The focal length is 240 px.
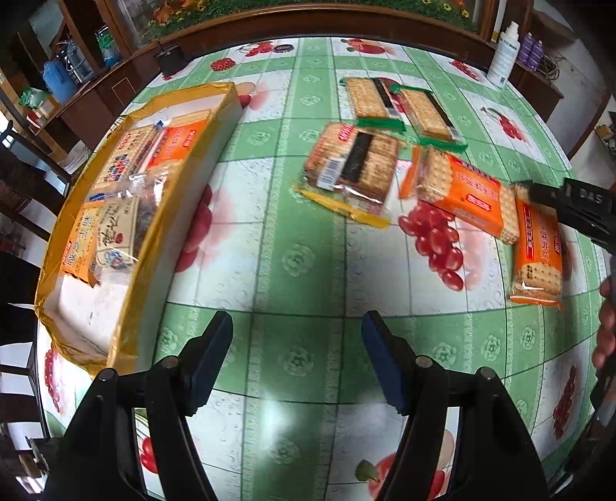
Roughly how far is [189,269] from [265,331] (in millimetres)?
77

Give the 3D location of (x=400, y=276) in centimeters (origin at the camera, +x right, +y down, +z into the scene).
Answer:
(7.2, 1.7, 15.3)

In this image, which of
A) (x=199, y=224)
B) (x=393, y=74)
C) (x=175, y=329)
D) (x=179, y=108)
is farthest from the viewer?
(x=393, y=74)

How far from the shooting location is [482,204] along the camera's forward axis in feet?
0.473

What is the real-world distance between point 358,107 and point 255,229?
0.156 meters

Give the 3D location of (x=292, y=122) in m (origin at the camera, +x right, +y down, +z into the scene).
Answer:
(-0.004, -0.134, 0.219)

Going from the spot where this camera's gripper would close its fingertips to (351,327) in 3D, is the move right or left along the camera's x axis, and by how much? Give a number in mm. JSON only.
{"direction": "right", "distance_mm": 36}

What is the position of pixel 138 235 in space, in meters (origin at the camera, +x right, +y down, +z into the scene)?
(-0.125, -0.013, 0.158)

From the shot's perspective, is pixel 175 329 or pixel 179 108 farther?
pixel 179 108

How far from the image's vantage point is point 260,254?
170mm

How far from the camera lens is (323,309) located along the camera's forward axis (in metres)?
0.152

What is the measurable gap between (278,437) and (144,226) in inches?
7.35

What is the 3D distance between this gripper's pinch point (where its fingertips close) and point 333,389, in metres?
0.057

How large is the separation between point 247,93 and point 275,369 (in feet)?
1.011

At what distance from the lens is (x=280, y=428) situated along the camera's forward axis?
0.408ft

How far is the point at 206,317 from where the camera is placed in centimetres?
15.7

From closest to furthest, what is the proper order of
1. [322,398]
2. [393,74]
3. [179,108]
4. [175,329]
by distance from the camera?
1. [322,398]
2. [175,329]
3. [179,108]
4. [393,74]

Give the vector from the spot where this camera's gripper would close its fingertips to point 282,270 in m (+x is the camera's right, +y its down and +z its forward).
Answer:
(-0.010, -0.022, 0.034)

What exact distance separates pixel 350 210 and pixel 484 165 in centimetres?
17.9

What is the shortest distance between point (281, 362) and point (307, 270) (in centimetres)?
6.5

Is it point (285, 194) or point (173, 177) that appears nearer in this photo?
point (173, 177)

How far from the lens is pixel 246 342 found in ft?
0.487

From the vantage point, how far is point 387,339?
84mm

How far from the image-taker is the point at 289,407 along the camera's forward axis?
0.130 metres

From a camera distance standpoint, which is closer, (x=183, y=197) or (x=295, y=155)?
(x=183, y=197)

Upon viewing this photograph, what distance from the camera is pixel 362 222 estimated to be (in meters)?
0.170

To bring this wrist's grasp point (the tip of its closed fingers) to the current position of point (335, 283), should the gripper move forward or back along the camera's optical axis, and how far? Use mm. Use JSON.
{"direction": "forward", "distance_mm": 27}
